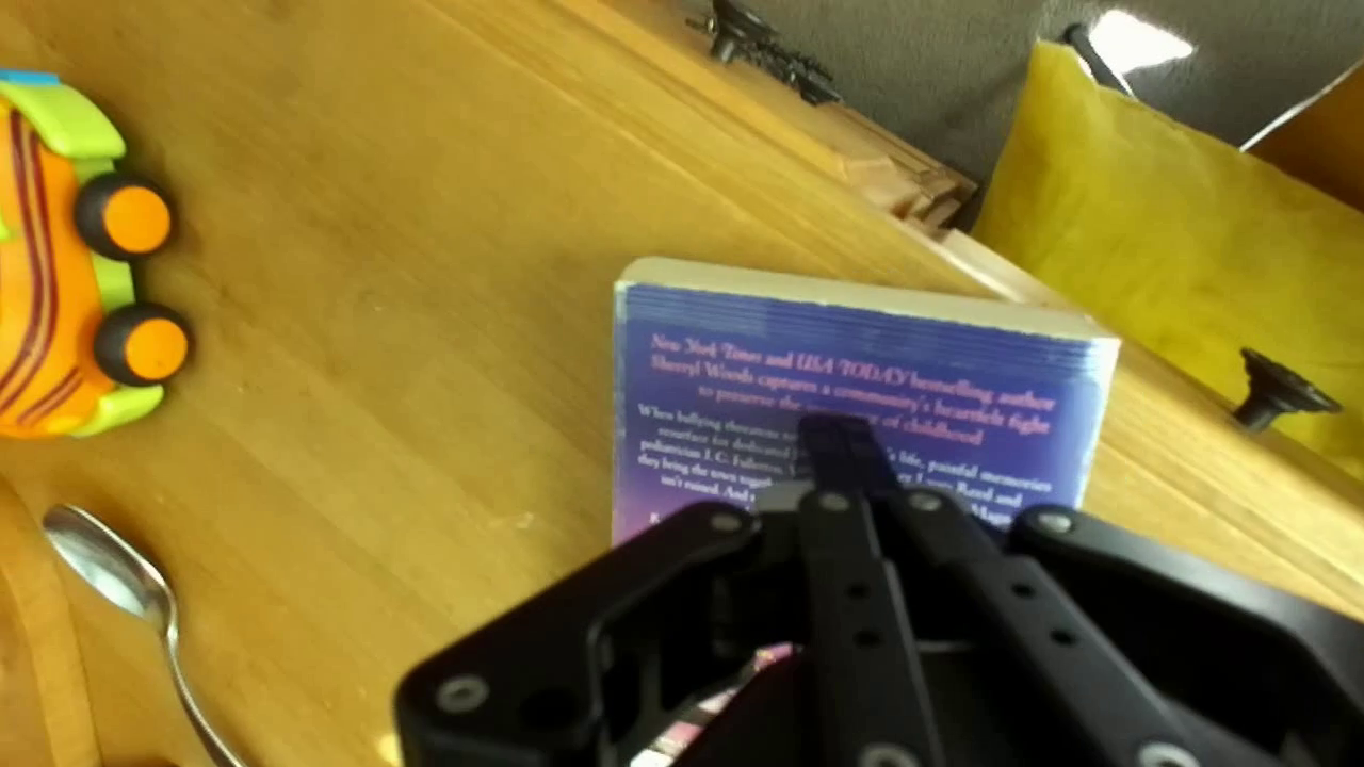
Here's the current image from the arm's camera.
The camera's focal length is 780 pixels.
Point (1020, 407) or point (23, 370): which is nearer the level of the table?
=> point (1020, 407)
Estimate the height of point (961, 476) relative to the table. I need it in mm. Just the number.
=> 24
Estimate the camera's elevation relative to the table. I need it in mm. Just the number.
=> 190
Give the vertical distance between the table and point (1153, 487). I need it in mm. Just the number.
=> 0
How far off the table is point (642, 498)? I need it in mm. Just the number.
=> 29
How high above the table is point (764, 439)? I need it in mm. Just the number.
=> 28
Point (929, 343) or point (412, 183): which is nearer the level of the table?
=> point (412, 183)
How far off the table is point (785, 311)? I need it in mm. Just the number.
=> 29
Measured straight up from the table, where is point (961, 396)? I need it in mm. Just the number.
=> 25
